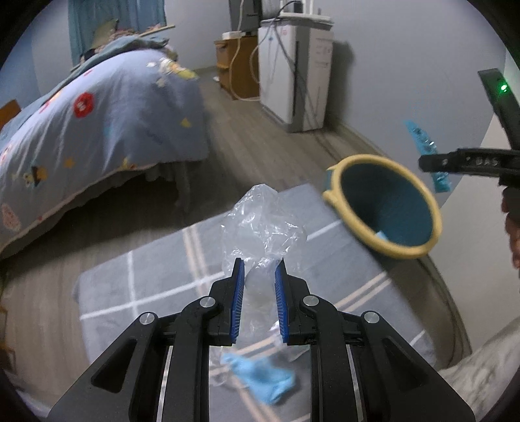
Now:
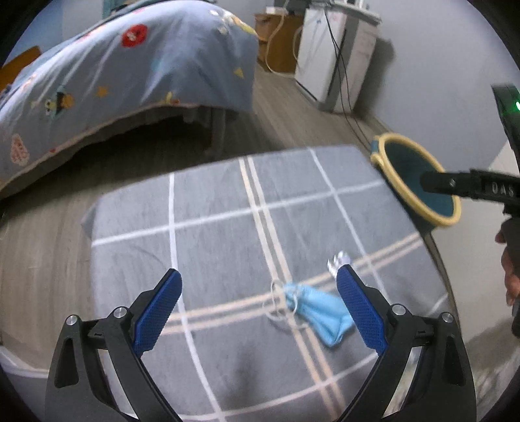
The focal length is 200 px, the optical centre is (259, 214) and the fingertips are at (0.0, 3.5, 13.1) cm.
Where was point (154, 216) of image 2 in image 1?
[120, 294]
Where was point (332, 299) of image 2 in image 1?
[264, 368]
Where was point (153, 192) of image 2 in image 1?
[117, 271]
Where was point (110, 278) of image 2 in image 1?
[97, 345]
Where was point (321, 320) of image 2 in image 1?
[253, 386]
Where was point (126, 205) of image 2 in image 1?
[100, 284]
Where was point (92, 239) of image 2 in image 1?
[79, 313]
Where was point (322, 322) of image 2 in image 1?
[254, 388]
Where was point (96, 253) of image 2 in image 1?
[84, 326]
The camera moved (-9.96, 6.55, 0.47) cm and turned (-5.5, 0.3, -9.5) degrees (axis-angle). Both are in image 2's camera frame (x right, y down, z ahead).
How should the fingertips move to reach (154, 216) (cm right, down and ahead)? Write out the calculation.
In image 1: (120, 294)
Lens distortion: too large to triangulate
Depth ≈ 25.7 cm
Right of the camera ≈ -15.0 cm
Down from the camera ≈ 0.3 cm
Offset = (right, down, depth) − fingertips = (-15.0, 0.3, 25.7) − (0.0, 3.5, 13.1) = (-15.0, -3.2, 12.6) cm
Between the fingers? no
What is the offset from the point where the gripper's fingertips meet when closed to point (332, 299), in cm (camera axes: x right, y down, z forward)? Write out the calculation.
In image 1: (264, 368)
Lens distortion: too large to triangulate
Depth ≈ 19.0 cm
Right of the camera ≈ 7.8 cm
Down from the camera ≈ 9.1 cm
Offset = (right, down, depth) − fingertips = (7.8, 9.1, 19.0) − (0.0, 3.5, 13.1) = (7.8, 5.6, 5.9) cm
Between the fingers? no
